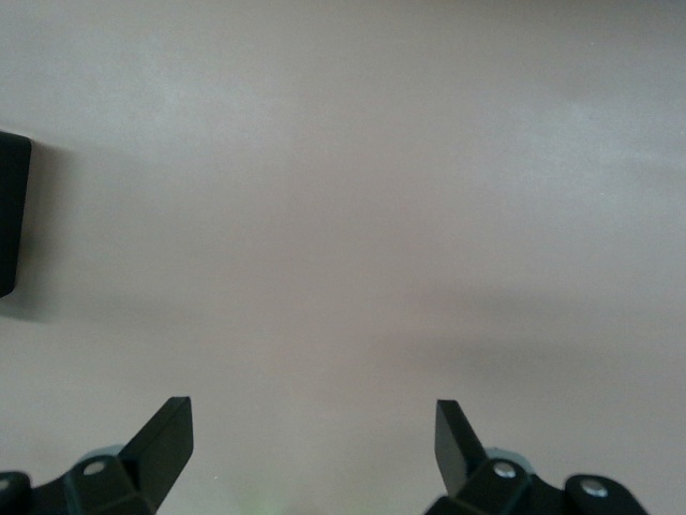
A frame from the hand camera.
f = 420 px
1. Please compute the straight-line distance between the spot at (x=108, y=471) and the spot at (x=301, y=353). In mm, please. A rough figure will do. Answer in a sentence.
The distance of the spot at (x=108, y=471) from the spot at (x=301, y=353) is about 498 mm.
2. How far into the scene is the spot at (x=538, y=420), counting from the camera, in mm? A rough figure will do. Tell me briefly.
The depth at the spot at (x=538, y=420) is 611 mm.
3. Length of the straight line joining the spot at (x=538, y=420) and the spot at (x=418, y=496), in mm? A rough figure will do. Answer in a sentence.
The direct distance between the spot at (x=538, y=420) and the spot at (x=418, y=496) works out to 217 mm.
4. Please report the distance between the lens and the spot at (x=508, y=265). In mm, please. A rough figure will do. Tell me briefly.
The spot at (x=508, y=265) sits 572 mm from the camera.
